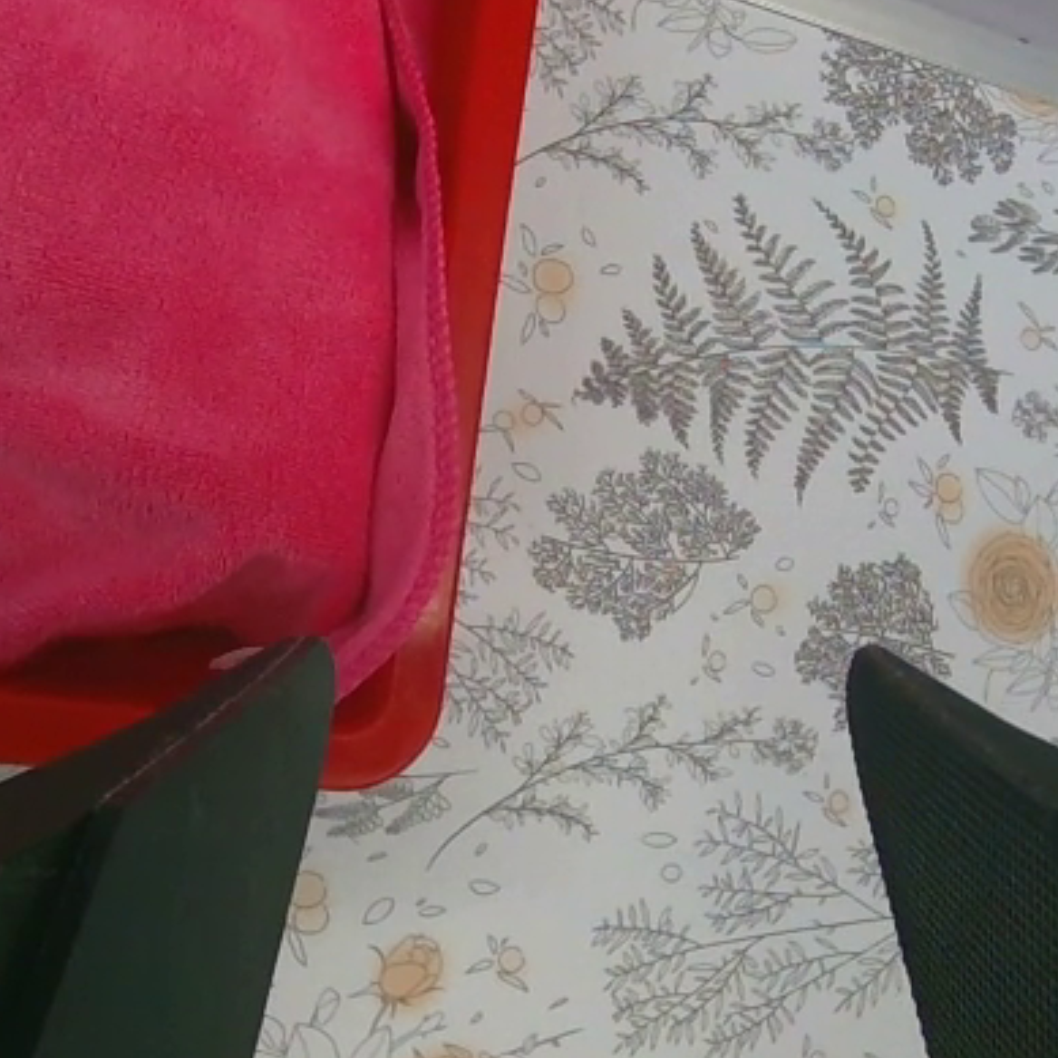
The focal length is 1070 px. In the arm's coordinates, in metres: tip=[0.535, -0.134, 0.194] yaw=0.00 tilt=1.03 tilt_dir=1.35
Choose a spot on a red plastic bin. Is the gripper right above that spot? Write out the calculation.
Red plastic bin: at (42, 711)
Going straight down, the gripper lands at: (444, 661)
Error right in the picture ~ -0.080 m
Error up in the picture ~ -0.010 m
Picture right, in the arm's axes = (cos(yaw), sin(yaw)) = (cos(0.00), sin(0.00)) = (1.000, 0.000)
Picture up, in the arm's axes = (-sin(yaw), cos(yaw)) = (0.000, 1.000)
Move = error right * picture right + error up * picture up = -0.080 * (1.000, 0.000) + (-0.010) * (0.000, 1.000) = (-0.080, -0.010) m
Goal = tip + move = (0.535, -0.134) + (-0.080, -0.010) = (0.455, -0.144) m
Distance to move = sqrt((-0.080)**2 + (-0.010)**2) = 0.081 m
Lined up (within 0.02 m)? 0.081 >= 0.02, so no
